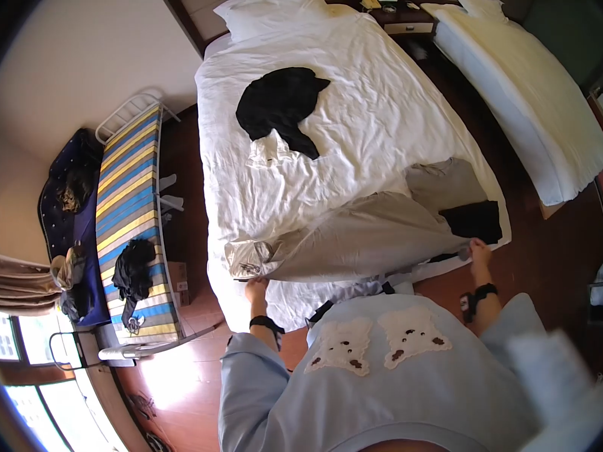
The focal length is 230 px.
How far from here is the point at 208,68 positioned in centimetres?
111.0

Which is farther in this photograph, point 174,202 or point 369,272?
point 174,202

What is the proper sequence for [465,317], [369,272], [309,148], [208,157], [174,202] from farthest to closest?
[174,202]
[208,157]
[309,148]
[369,272]
[465,317]

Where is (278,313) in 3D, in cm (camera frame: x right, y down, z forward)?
(-8.4, 30.4, 76.2)

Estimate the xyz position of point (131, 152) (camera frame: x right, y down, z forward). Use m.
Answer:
(-1.267, -0.528, 1.302)

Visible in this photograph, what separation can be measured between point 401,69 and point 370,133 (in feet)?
1.539

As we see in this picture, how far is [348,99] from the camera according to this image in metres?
0.923

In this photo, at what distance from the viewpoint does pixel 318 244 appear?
661 millimetres

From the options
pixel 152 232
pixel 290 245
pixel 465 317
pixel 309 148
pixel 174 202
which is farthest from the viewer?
pixel 174 202

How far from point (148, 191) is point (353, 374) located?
4.982 feet

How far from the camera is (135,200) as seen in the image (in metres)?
1.239

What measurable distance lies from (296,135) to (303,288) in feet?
1.954

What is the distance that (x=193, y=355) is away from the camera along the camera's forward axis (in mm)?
1626

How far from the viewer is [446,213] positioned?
1.112 m

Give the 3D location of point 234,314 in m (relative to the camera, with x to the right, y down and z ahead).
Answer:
(-0.263, 0.342, 0.828)

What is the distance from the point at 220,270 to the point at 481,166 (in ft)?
3.695

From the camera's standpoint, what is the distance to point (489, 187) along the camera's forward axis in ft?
2.154

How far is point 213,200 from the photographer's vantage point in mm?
922

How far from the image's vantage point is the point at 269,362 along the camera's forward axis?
0.317 metres

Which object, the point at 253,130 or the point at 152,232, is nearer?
the point at 253,130

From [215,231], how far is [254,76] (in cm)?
82.5

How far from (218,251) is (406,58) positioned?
1.346 m

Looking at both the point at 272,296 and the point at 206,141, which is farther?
the point at 206,141
